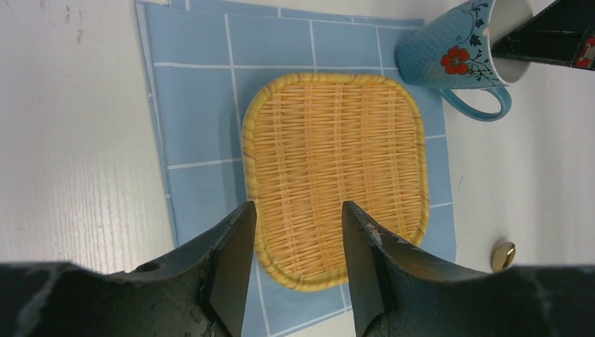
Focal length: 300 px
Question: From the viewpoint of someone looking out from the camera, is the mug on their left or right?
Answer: right

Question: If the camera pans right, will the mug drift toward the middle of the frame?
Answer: yes

